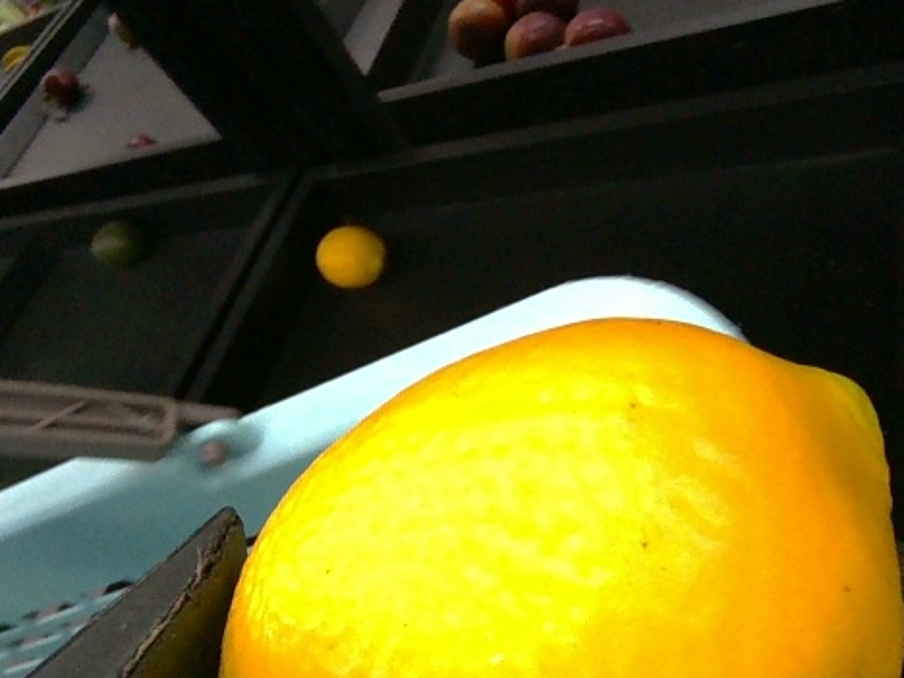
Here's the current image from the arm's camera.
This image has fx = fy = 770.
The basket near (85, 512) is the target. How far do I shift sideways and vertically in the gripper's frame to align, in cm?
To center the basket near (85, 512) on the tool axis, the gripper moves 10.8 cm to the left and 6.1 cm down.

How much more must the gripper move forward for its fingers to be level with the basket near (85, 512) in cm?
The forward offset of the basket from the gripper's fingertips along the approach axis is 7.5 cm.

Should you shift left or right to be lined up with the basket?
With the gripper as reference, the basket sits to the left.

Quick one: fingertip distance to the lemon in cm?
Right now, the lemon is 3.7 cm from the gripper tips.

